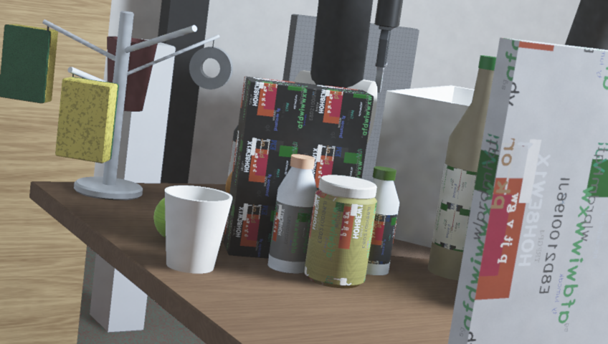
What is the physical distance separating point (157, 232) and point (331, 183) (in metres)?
0.294

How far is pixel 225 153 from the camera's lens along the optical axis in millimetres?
4528

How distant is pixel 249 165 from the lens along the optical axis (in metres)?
1.345

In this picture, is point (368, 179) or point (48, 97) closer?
point (48, 97)

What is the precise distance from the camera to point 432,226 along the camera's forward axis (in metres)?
1.552

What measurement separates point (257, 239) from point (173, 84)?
268.3 centimetres

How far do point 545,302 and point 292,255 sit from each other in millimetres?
578

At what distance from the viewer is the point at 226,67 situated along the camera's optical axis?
1.662m

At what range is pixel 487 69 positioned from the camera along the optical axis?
137.2 cm

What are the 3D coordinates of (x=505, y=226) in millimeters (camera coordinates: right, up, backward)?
(143, -38, -735)

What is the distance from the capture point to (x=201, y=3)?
156.05 inches

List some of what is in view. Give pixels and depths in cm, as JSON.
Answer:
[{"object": "bottle", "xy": [293, 217], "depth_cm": 130.9}, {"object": "box", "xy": [281, 135], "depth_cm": 134.5}]

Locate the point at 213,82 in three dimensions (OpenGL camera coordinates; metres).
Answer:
(-0.146, 0.144, -1.669)

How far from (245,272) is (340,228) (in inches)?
5.31

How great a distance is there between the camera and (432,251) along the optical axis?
1421mm

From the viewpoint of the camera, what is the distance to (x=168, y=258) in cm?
127.2

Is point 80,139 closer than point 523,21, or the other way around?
point 80,139

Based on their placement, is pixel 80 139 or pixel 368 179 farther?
pixel 368 179
